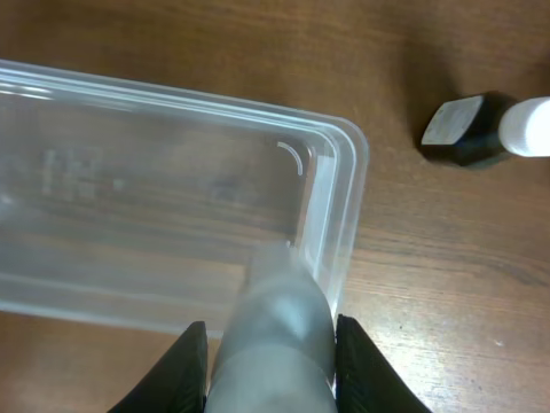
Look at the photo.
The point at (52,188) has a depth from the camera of 0.288 m.
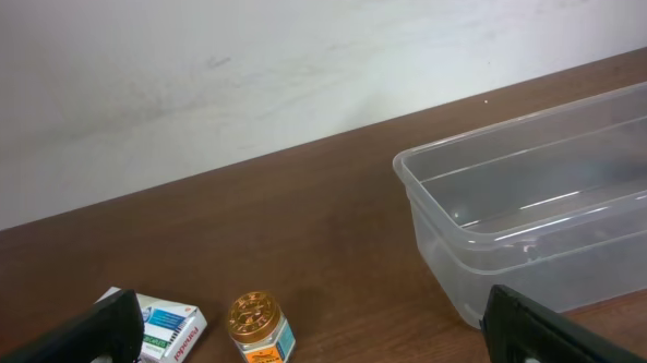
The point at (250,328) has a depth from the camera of 0.251 m.
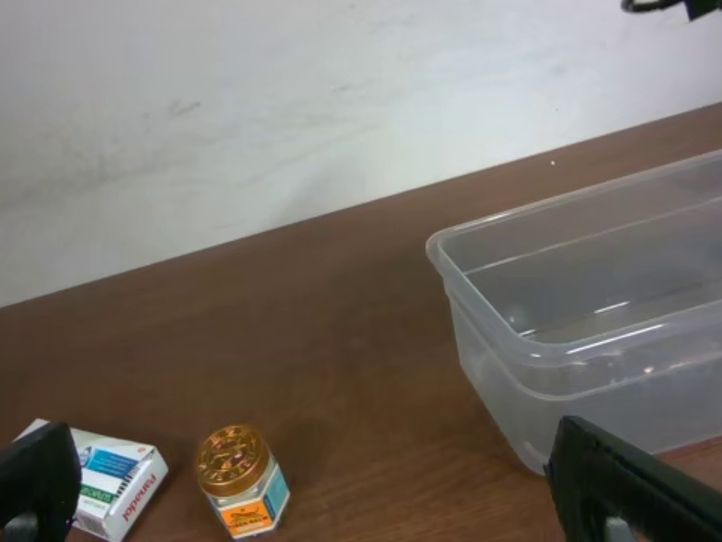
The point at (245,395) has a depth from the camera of 0.371 m.
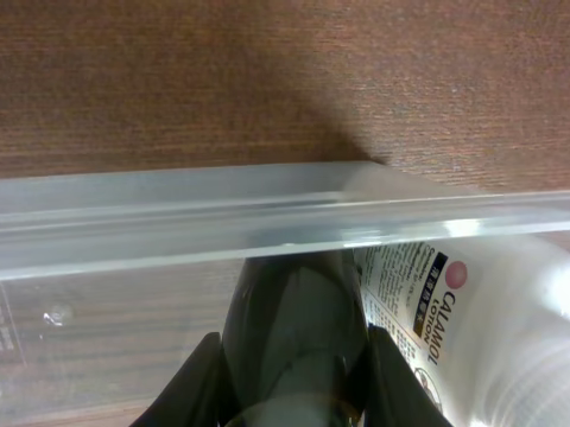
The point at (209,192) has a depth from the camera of 0.160 m.
